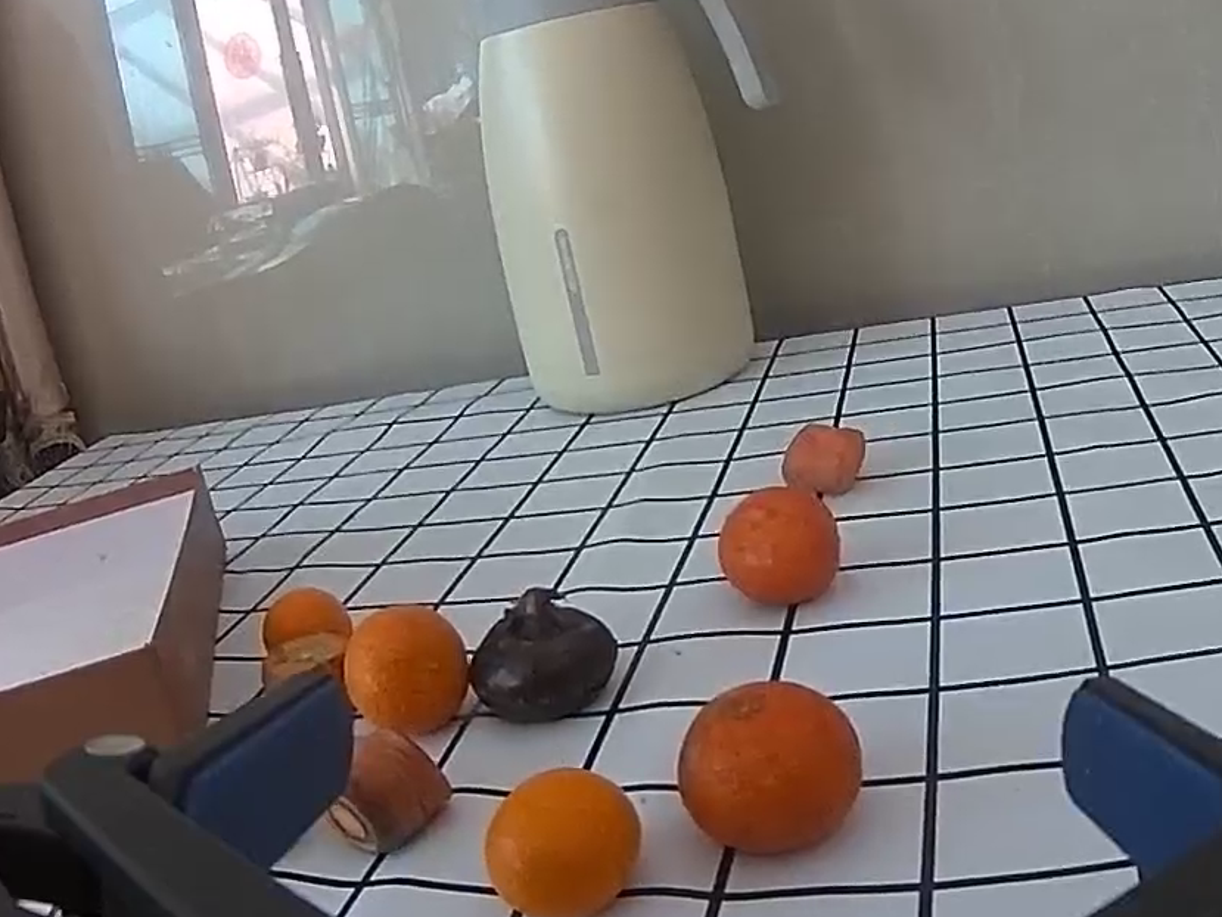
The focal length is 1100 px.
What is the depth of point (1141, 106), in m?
0.614
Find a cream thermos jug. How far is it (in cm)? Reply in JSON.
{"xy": [603, 171], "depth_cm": 55.6}
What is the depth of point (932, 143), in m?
0.648
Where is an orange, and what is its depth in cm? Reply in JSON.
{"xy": [562, 844], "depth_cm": 22.2}
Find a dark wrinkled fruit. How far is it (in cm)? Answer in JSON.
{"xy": [546, 658], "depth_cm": 31.3}
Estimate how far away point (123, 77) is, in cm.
74.3
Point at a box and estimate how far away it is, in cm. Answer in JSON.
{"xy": [46, 631], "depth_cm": 43.4}
